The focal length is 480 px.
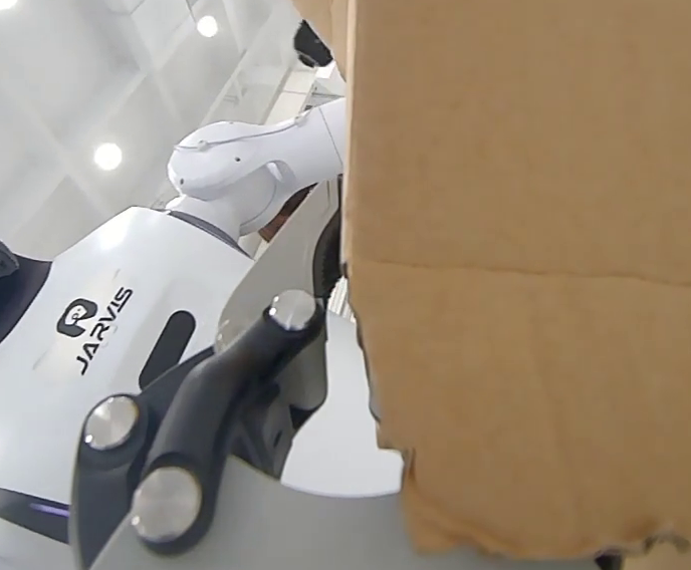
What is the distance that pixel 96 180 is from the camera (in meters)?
4.55

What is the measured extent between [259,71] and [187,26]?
118.6cm

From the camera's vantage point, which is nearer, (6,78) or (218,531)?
(218,531)

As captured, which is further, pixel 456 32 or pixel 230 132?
pixel 230 132

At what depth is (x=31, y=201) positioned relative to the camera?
167.66 inches

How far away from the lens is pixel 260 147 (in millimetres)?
554

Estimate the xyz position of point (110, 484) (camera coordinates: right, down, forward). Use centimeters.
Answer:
(-3.1, 2.6, 7.0)

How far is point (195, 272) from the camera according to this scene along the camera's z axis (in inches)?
17.75

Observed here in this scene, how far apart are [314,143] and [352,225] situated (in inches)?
20.84

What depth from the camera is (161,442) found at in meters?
0.07

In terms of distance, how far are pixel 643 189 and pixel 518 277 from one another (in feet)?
0.08

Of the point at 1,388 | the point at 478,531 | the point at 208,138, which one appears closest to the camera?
the point at 478,531

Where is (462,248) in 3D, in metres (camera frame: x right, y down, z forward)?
(0.015, -0.005, 0.066)

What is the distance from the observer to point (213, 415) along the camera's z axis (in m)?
0.07

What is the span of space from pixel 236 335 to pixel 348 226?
0.03 metres

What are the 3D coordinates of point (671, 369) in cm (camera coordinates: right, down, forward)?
(4.1, 1.1, 6.2)

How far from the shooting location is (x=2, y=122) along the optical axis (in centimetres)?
390.3

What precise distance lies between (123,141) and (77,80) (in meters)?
0.70

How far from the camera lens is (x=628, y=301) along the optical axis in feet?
0.21

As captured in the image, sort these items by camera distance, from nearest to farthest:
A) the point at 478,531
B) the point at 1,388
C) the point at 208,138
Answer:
the point at 478,531 → the point at 1,388 → the point at 208,138

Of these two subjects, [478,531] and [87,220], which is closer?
[478,531]

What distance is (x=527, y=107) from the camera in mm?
69

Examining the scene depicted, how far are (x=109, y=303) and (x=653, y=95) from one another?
0.42 metres
